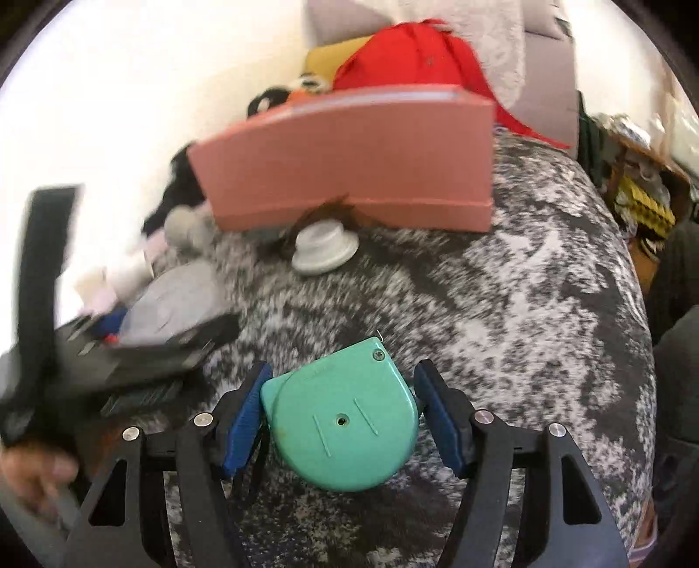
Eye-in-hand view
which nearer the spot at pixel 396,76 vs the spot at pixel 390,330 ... the spot at pixel 390,330
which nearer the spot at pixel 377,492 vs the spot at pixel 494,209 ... the spot at pixel 377,492
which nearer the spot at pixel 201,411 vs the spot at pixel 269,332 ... the spot at pixel 201,411
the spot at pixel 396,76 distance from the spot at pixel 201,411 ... 709mm
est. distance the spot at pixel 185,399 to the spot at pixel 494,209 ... 361mm
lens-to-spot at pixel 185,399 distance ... 175mm
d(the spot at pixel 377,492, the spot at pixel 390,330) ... 109mm
